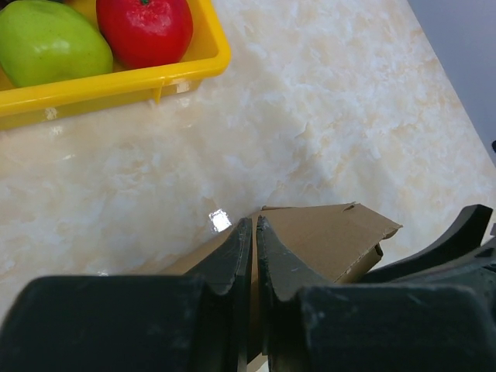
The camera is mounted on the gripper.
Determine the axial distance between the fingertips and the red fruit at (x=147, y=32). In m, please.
approx. 0.154 m
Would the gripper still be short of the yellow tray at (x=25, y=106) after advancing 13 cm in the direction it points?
no
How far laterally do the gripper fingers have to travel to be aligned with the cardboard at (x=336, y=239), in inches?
1.8 in to the right
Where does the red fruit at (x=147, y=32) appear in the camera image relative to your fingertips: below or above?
above
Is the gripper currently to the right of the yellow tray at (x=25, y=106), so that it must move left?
yes
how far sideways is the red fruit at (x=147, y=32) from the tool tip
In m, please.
0.082 m to the left
